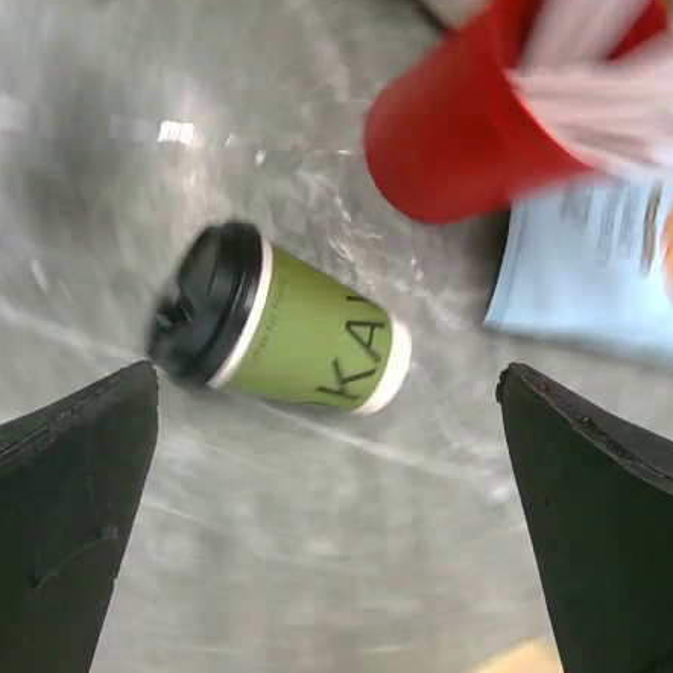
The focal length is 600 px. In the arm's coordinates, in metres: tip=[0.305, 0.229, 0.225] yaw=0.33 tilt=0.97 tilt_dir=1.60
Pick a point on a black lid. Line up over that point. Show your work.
Black lid: at (205, 304)
Going straight down, the gripper lands at: (221, 354)
Error right in the image ≈ -0.006 m
Error up in the image ≈ 0.023 m
Image right, in the arm's axes = (cos(yaw), sin(yaw)) = (cos(0.33), sin(0.33)) = (0.946, 0.324)
Image up, in the arm's axes = (-sin(yaw), cos(yaw)) = (-0.324, 0.946)
Move = error right × image right + error up × image up = -0.006 × (0.946, 0.324) + 0.023 × (-0.324, 0.946) = (-0.013, 0.020) m
Target = tip + move = (0.305, 0.229) + (-0.013, 0.020) = (0.292, 0.249) m
Length of the move = √((-0.013)² + 0.020²) = 0.024 m
Lined up already (within 0.02 m)? 0.024 ≥ 0.02, so no
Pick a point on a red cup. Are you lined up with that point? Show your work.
Red cup: at (454, 145)
Going straight down, the gripper lands at: (221, 354)
Error right in the image ≈ 0.116 m
Error up in the image ≈ 0.107 m
Image right, in the arm's axes = (cos(yaw), sin(yaw)) = (cos(0.33), sin(0.33)) = (0.946, 0.324)
Image up, in the arm's axes = (-sin(yaw), cos(yaw)) = (-0.324, 0.946)
Move = error right × image right + error up × image up = 0.116 × (0.946, 0.324) + 0.107 × (-0.324, 0.946) = (0.075, 0.139) m
Target = tip + move = (0.305, 0.229) + (0.075, 0.139) = (0.380, 0.368) m
Length of the move = √(0.075² + 0.139²) = 0.158 m
Lined up (within 0.02 m)? 0.158 ≥ 0.02, so no
